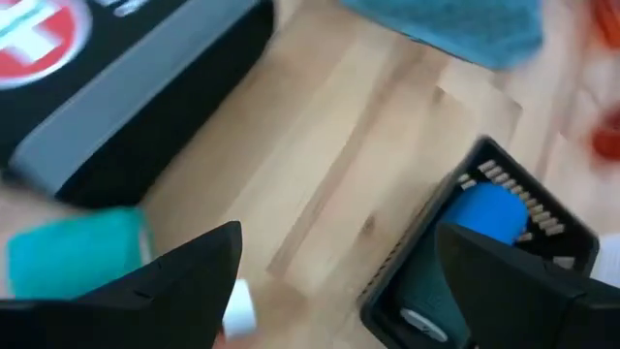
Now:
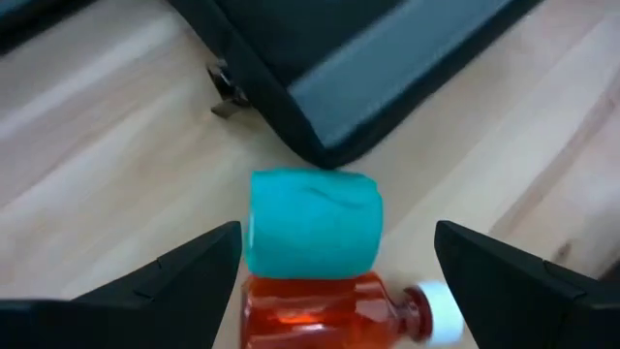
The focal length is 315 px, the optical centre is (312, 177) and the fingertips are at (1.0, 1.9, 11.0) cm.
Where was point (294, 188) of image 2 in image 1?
[48, 239]
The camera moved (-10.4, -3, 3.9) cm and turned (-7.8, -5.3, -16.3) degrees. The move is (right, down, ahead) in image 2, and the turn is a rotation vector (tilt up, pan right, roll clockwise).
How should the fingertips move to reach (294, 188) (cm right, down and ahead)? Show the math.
Match in image 1: (48, 239)
Lens distortion: small
With the camera's turn undone = (48, 239) rotated by (7.8, 5.3, 16.3) degrees = (94, 126)
Shift in x = 94 - 294 = -200 px
Pixels from centre = 94 - 312 = -218 px
Depth = (focal length * move right - pixels from centre * move ahead) / shift = (315 * (-10.4) - (-218) * 3.9) / (-200) = (-3276 - (-850.2)) / (-200) = -2425.8 / (-200) = 12.1 cm
Right of the camera = (x - centre x) * depth / focal length = (294 - 312) * 12.1 / 315 = -0.7 cm
Down from the camera = (y - centre y) * depth / focal length = (188 - 177) * 12.1 / 315 = 0.4 cm
Offset = (right, down, depth) - fingertips = (-0.7, 0.4, 12.1) - (1.0, 1.9, 11.0) = (-1.7, -1.5, 1.1) cm
Between the fingers? no
